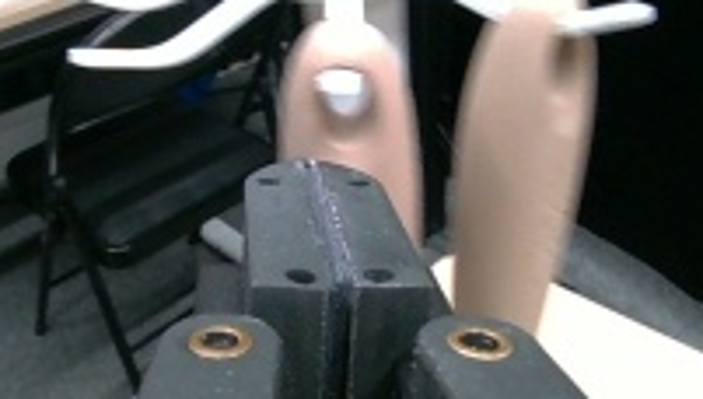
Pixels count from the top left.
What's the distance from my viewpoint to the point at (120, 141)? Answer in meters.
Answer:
Around 1.398 m.
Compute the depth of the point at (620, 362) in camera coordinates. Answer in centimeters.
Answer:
I'd say 62.9 cm.
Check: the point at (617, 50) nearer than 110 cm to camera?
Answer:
No
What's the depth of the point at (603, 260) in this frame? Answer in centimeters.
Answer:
It's about 166.3 cm away.
